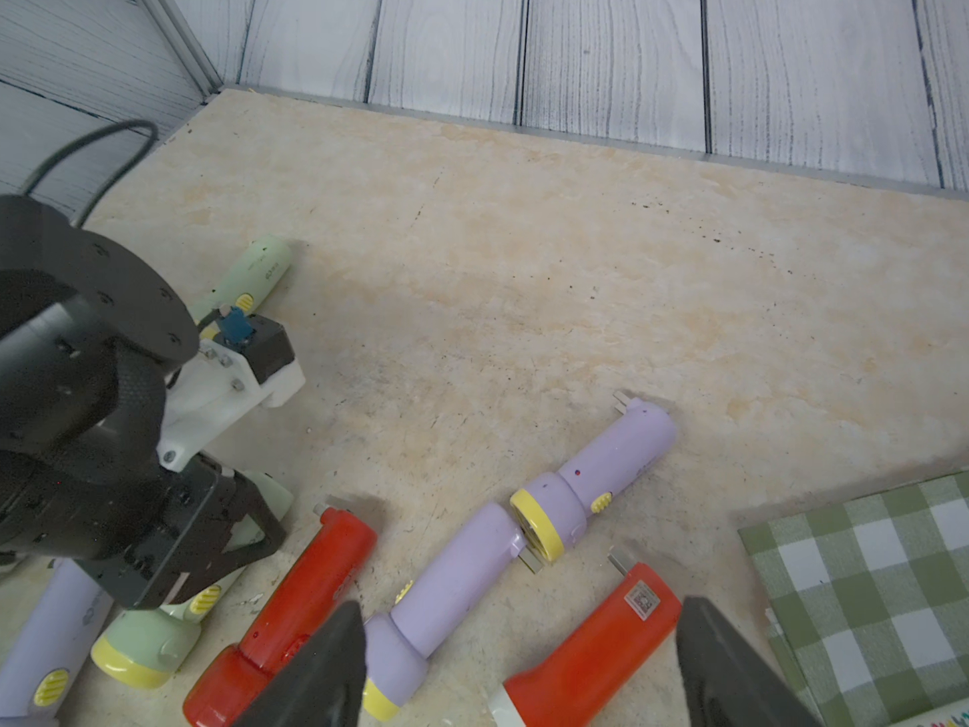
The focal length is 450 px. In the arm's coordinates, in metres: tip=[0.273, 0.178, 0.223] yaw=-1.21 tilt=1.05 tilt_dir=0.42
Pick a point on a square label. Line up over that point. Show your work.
Square label: at (643, 599)
Spot straight below the gripper: (560, 649)
Offset right in the image ≈ 0.047 m
Offset up in the image ≈ 0.023 m
Image right, in the arm's axes = (cos(yaw), sin(yaw)) = (cos(-1.21), sin(-1.21)) = (0.353, -0.936)
Image up, in the arm's axes = (-sin(yaw), cos(yaw)) = (0.936, 0.353)
Move = offset right · image right + offset up · image up = 0.047 · (0.353, -0.936) + 0.023 · (0.936, 0.353) = (0.038, -0.036) m
Goal = tip + move = (0.273, 0.178) + (0.038, -0.036) = (0.311, 0.142) m
Length of the move = √(0.038² + (-0.036)²) = 0.052 m
Lined up before the move (within 0.02 m)? 0.052 ≥ 0.02, so no
